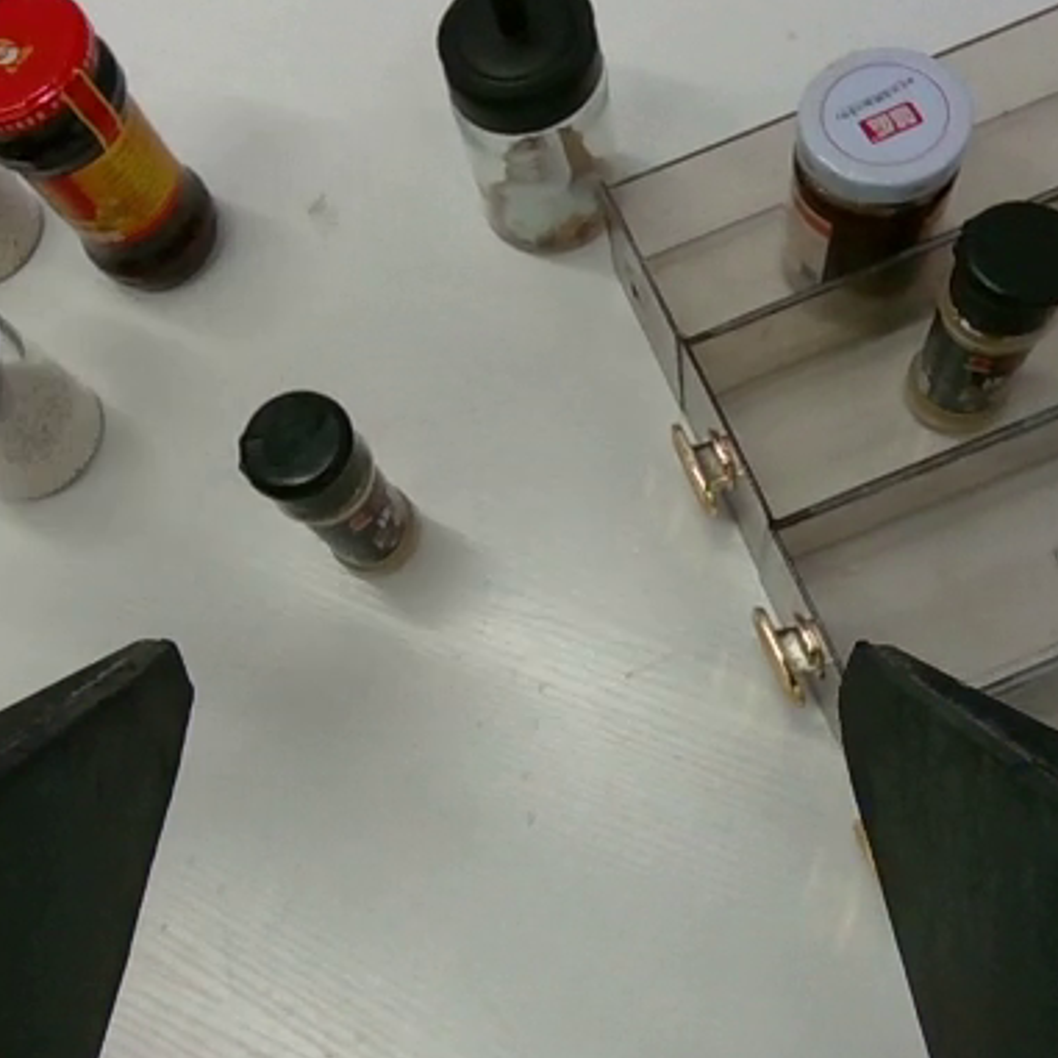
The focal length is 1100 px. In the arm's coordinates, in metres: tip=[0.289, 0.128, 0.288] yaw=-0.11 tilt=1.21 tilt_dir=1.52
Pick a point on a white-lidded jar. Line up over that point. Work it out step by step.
White-lidded jar: at (878, 134)
Spot straight below the gripper: (634, 814)
Gap right in the image ≈ 0.100 m
Gap up in the image ≈ 0.224 m
Image right, in the arm's axes = (cos(yaw), sin(yaw)) = (cos(-0.11), sin(-0.11)) = (0.994, -0.110)
Image up, in the arm's axes = (-sin(yaw), cos(yaw)) = (0.110, 0.994)
Move = gap right · image right + gap up · image up = 0.100 · (0.994, -0.110) + 0.224 · (0.110, 0.994) = (0.124, 0.212) m
Target = tip + move = (0.289, 0.128) + (0.124, 0.212) = (0.413, 0.340) m
Distance to move = √(0.124² + 0.212²) = 0.246 m
Lined up before the move (within 0.02 m)? 0.246 ≥ 0.02, so no
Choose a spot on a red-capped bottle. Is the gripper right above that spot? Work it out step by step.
Red-capped bottle: at (73, 106)
Spot straight below the gripper: (634, 814)
Gap right in the image ≈ -0.200 m
Gap up in the image ≈ 0.257 m
Image right, in the arm's axes = (cos(yaw), sin(yaw)) = (cos(-0.11), sin(-0.11)) = (0.994, -0.110)
Image up, in the arm's axes = (-sin(yaw), cos(yaw)) = (0.110, 0.994)
Move = gap right · image right + gap up · image up = -0.200 · (0.994, -0.110) + 0.257 · (0.110, 0.994) = (-0.171, 0.277) m
Target = tip + move = (0.289, 0.128) + (-0.171, 0.277) = (0.118, 0.405) m
Distance to move = √((-0.171)² + 0.277²) = 0.326 m
Lined up (within 0.02 m)? 0.326 ≥ 0.02, so no
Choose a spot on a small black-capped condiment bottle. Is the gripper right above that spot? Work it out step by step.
Small black-capped condiment bottle: at (323, 476)
Spot straight below the gripper: (634, 814)
Gap right in the image ≈ -0.095 m
Gap up in the image ≈ 0.103 m
Image right, in the arm's axes = (cos(yaw), sin(yaw)) = (cos(-0.11), sin(-0.11)) = (0.994, -0.110)
Image up, in the arm's axes = (-sin(yaw), cos(yaw)) = (0.110, 0.994)
Move = gap right · image right + gap up · image up = -0.095 · (0.994, -0.110) + 0.103 · (0.110, 0.994) = (-0.083, 0.113) m
Target = tip + move = (0.289, 0.128) + (-0.083, 0.113) = (0.206, 0.241) m
Distance to move = √((-0.083)² + 0.113²) = 0.140 m
Lined up (within 0.02 m)? 0.140 ≥ 0.02, so no
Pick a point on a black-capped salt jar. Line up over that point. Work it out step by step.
Black-capped salt jar: at (40, 431)
Spot straight below the gripper: (634, 814)
Gap right in the image ≈ -0.250 m
Gap up in the image ≈ 0.161 m
Image right, in the arm's axes = (cos(yaw), sin(yaw)) = (cos(-0.11), sin(-0.11)) = (0.994, -0.110)
Image up, in the arm's axes = (-sin(yaw), cos(yaw)) = (0.110, 0.994)
Move = gap right · image right + gap up · image up = -0.250 · (0.994, -0.110) + 0.161 · (0.110, 0.994) = (-0.231, 0.188) m
Target = tip + move = (0.289, 0.128) + (-0.231, 0.188) = (0.058, 0.316) m
Distance to move = √((-0.231)² + 0.188²) = 0.298 m
Lined up before the move (within 0.02 m)? 0.298 ≥ 0.02, so no
